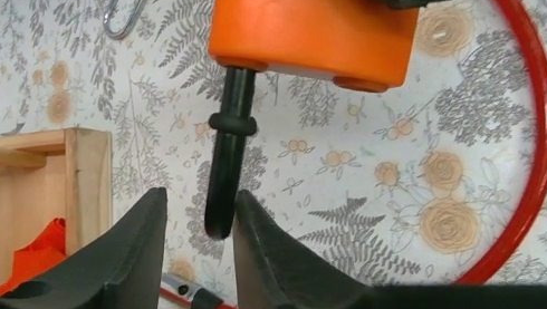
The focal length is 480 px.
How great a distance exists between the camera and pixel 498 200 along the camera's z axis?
0.36 m

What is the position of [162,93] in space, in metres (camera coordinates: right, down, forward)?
(-0.115, -0.063, 0.480)

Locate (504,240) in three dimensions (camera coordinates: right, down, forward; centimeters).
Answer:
(15.4, 5.8, 35.2)

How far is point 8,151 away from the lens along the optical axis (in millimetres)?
488

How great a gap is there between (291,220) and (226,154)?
1.043ft

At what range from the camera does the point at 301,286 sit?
0.08m

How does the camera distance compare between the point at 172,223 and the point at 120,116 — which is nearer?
the point at 172,223

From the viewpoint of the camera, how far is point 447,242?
0.37m

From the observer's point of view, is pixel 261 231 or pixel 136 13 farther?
pixel 136 13

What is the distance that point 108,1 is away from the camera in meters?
0.52

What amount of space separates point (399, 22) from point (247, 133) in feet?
0.12

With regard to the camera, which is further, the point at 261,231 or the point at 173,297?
the point at 173,297

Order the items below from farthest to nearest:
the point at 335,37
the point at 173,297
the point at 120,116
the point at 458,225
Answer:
the point at 120,116 → the point at 173,297 → the point at 458,225 → the point at 335,37

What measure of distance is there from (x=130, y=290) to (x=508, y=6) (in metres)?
0.36

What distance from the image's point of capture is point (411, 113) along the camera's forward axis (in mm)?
388

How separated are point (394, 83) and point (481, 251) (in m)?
0.30

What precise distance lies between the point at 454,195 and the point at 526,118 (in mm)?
71

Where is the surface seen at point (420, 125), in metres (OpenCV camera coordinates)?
(0.110, -0.023, 0.384)

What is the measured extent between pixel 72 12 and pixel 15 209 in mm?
248

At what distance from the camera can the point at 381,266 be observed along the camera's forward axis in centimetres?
38.8

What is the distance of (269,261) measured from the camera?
9.0 centimetres

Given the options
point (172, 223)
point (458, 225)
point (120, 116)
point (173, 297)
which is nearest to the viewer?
point (458, 225)

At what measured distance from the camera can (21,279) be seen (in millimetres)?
455
